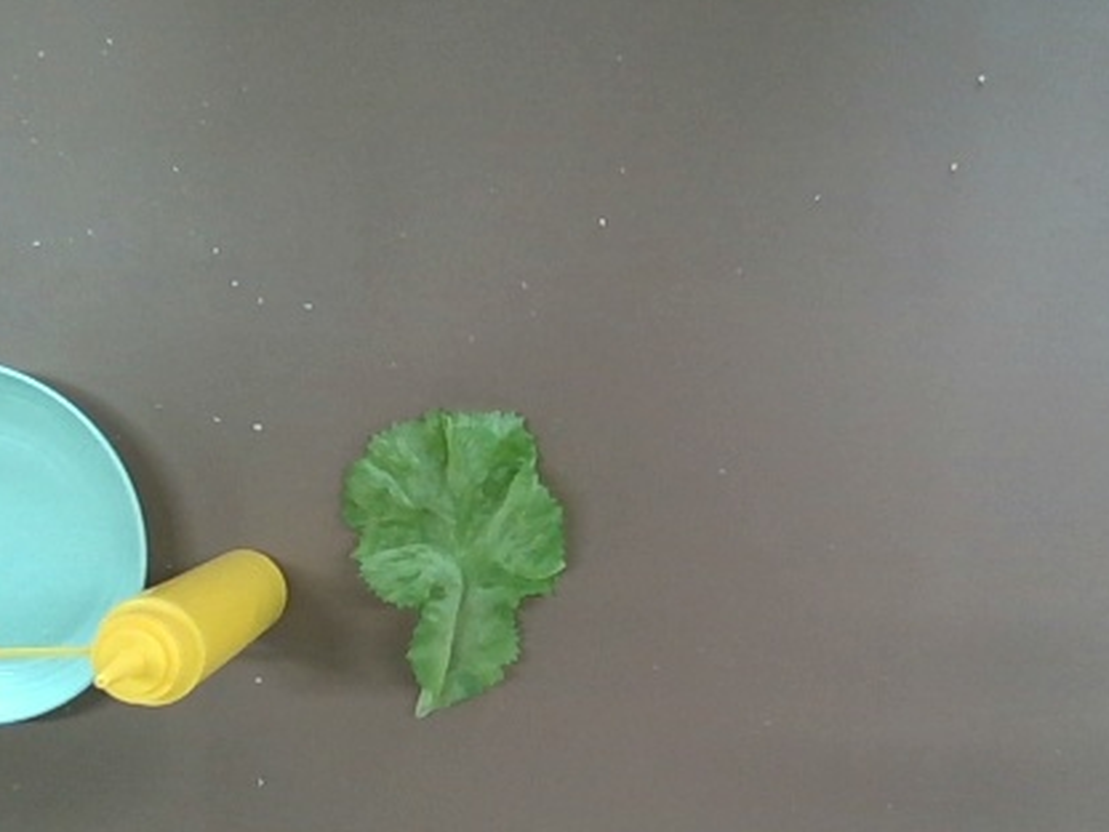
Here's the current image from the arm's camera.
Question: For the yellow squeeze bottle at pixel (169, 636) to be deleted by the crop, which half of the frame should be trimmed off, left or right?
Answer: left

Question: If someone behind the camera can't find the yellow squeeze bottle at pixel (169, 636), should I say check to the right or left of the green lettuce leaf?
Answer: left

